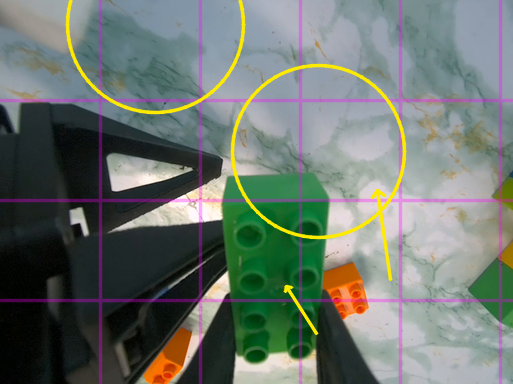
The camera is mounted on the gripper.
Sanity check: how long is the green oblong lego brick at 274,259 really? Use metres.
0.063 metres.

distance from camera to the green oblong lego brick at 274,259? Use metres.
0.074 metres.

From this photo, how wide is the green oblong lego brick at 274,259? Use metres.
0.031 metres.

